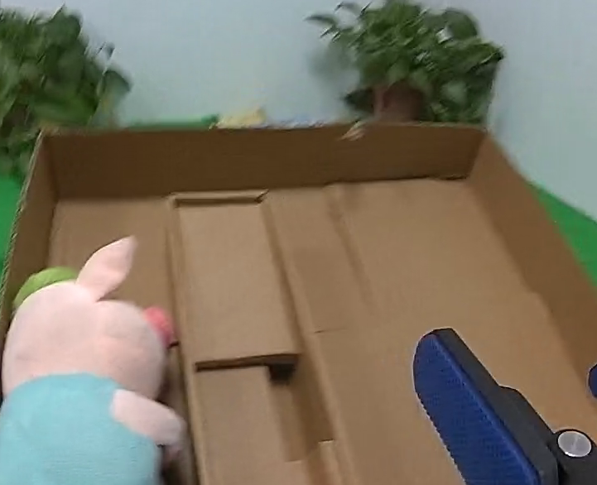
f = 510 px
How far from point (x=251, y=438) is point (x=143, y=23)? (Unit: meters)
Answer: Roughly 0.96 meters
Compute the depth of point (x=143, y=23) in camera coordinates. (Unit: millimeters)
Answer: Roughly 977 millimeters
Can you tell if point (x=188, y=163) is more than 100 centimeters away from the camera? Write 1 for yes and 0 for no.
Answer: 0
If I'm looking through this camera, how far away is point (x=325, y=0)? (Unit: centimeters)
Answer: Roughly 107 centimeters
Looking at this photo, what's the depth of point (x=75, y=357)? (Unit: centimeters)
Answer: Roughly 23 centimeters
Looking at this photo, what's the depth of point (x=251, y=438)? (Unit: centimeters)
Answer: Roughly 27 centimeters
